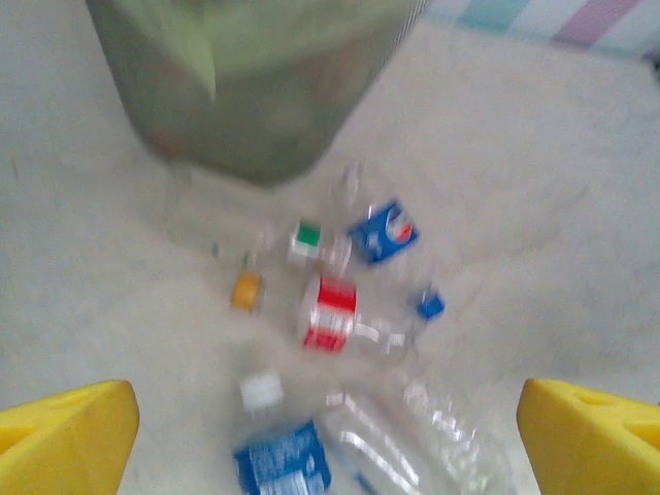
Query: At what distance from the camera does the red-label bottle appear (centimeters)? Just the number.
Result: 31.0
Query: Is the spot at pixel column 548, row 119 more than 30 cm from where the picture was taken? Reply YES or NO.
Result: YES.
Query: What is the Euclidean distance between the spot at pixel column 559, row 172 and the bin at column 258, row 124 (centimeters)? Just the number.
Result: 43.8
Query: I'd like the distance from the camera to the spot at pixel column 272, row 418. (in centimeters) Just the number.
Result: 33.0
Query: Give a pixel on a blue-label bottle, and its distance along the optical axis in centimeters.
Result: column 284, row 459, 26.5 cm
